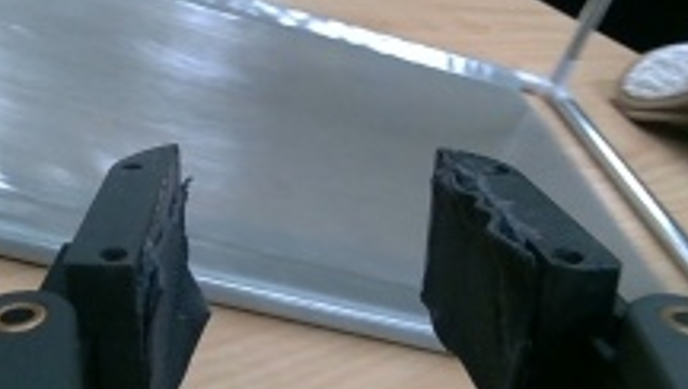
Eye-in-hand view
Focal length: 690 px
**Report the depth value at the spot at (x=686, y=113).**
That's 47.7cm.

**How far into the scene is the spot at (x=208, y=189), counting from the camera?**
About 25.5cm.

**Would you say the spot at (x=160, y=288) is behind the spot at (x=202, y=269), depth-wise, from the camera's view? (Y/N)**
N.

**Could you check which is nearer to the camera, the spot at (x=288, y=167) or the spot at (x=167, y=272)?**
Looks like the spot at (x=167, y=272).

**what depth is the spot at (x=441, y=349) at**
The camera is 22.6cm from the spot at (x=441, y=349).

